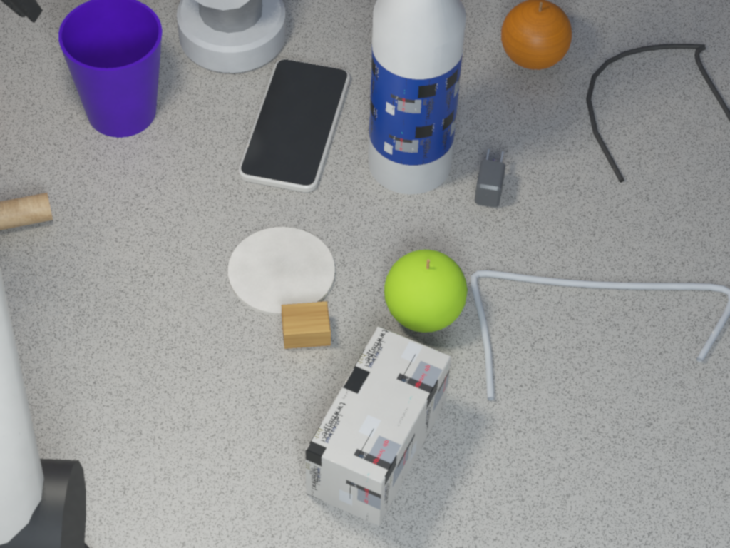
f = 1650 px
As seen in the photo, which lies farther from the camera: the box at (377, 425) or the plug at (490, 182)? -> plug
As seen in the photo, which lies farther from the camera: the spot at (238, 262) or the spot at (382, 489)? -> spot at (238, 262)
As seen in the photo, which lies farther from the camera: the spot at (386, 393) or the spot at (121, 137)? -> spot at (121, 137)
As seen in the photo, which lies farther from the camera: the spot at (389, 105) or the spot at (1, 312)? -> spot at (389, 105)
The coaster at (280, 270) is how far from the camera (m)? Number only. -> 1.41
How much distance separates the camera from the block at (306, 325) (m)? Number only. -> 1.36
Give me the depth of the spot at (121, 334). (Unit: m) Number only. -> 1.38
